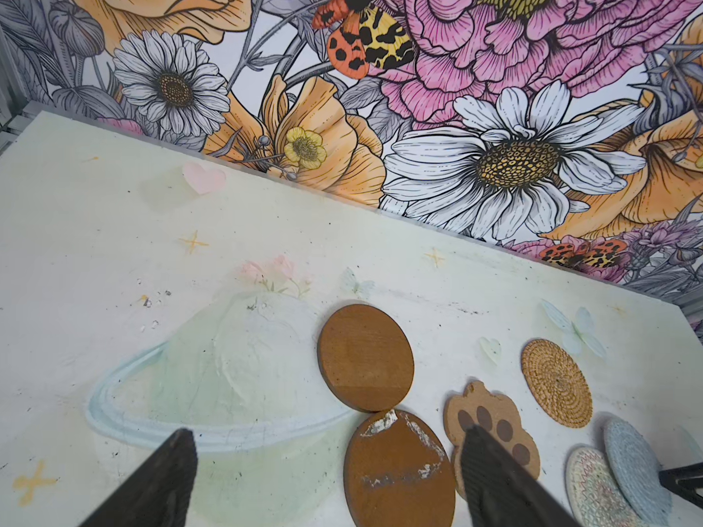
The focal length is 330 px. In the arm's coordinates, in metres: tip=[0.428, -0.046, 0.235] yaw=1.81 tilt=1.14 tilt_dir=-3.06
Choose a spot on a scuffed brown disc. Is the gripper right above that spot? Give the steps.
Scuffed brown disc: pixel (397, 468)
Going straight down, the gripper lands at: (233, 503)
Offset right in the image ≈ 0.142 m
Offset up in the image ≈ 0.025 m
Image right, in the arm's axes = (cos(yaw), sin(yaw)) = (cos(1.81), sin(1.81)) = (-0.237, 0.972)
Image up, in the arm's axes = (-sin(yaw), cos(yaw)) = (-0.972, -0.237)
Move = offset right × image right + offset up × image up = 0.142 × (-0.237, 0.972) + 0.025 × (-0.972, -0.237) = (-0.058, 0.132) m
Target = tip + move = (0.428, -0.046) + (-0.058, 0.132) = (0.370, 0.086) m
Distance to move = √((-0.058)² + 0.132²) = 0.144 m
Lined up (within 0.02 m)? 0.144 ≥ 0.02, so no
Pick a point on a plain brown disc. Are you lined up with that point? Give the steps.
Plain brown disc: pixel (364, 353)
Going straight down, the gripper lands at: (233, 503)
Offset right in the image ≈ 0.115 m
Offset up in the image ≈ 0.124 m
Image right, in the arm's axes = (cos(yaw), sin(yaw)) = (cos(1.81), sin(1.81)) = (-0.237, 0.972)
Image up, in the arm's axes = (-sin(yaw), cos(yaw)) = (-0.972, -0.237)
Move = offset right × image right + offset up × image up = 0.115 × (-0.237, 0.972) + 0.124 × (-0.972, -0.237) = (-0.148, 0.082) m
Target = tip + move = (0.428, -0.046) + (-0.148, 0.082) = (0.280, 0.036) m
Distance to move = √((-0.148)² + 0.082²) = 0.169 m
Lined up (within 0.02 m)? 0.169 ≥ 0.02, so no
